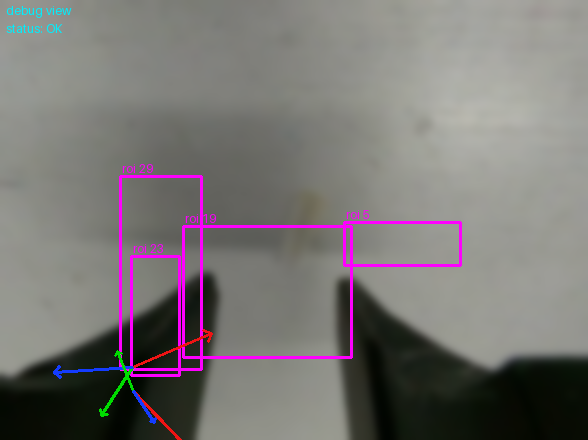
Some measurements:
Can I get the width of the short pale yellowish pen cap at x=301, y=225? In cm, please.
The short pale yellowish pen cap at x=301, y=225: about 1.2 centimetres.
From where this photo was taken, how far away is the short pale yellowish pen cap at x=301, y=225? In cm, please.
It's 16.6 centimetres away.
